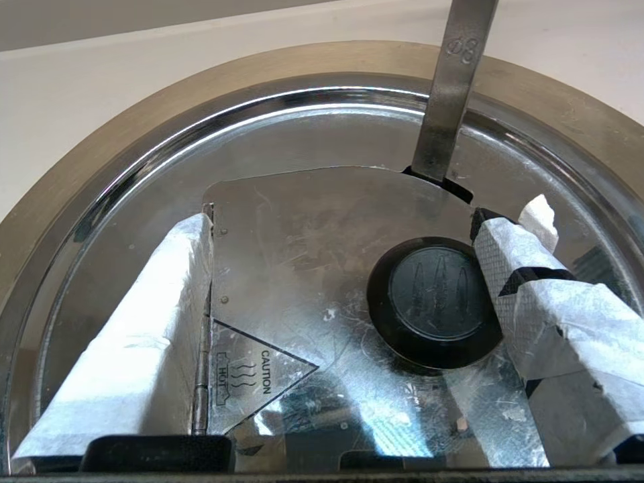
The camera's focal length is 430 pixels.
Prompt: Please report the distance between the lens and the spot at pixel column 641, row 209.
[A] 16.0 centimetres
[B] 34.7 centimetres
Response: A

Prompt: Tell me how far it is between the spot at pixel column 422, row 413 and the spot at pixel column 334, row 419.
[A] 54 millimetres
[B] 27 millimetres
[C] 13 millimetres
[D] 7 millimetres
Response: B

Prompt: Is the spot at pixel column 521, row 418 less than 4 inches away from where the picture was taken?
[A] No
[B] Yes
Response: A

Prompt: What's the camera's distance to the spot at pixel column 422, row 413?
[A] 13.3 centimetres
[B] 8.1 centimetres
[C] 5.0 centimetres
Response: A

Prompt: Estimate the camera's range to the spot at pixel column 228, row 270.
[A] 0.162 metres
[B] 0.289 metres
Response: A

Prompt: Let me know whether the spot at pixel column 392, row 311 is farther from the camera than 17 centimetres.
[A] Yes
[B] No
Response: B

